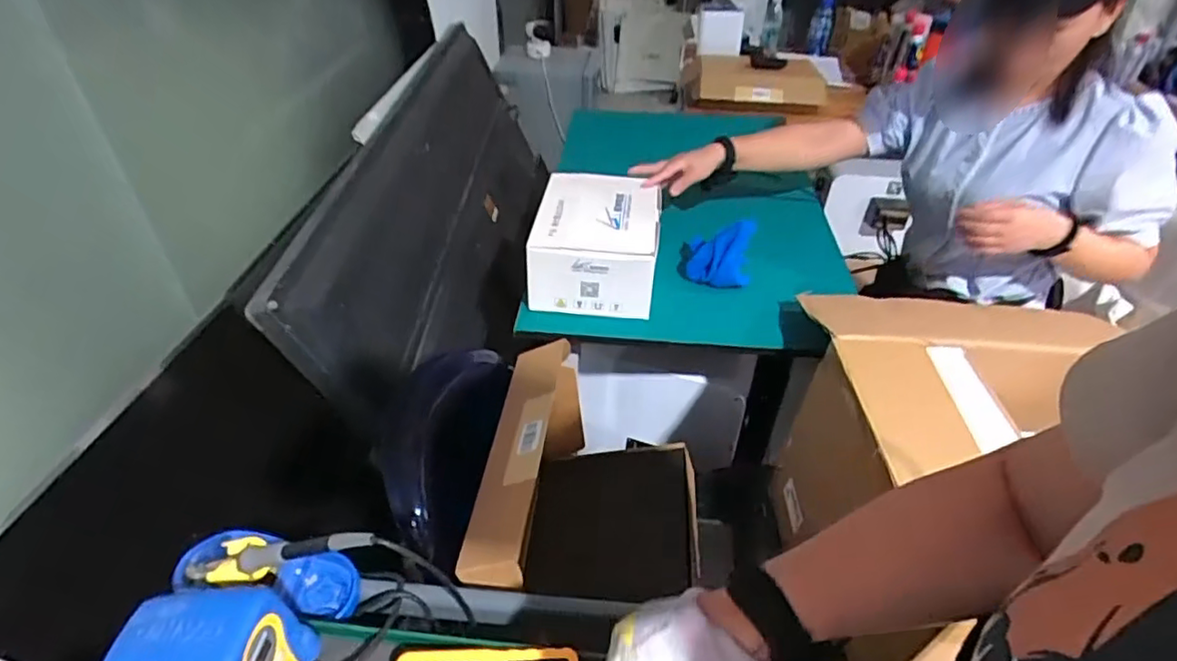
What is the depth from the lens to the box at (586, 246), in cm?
106.0
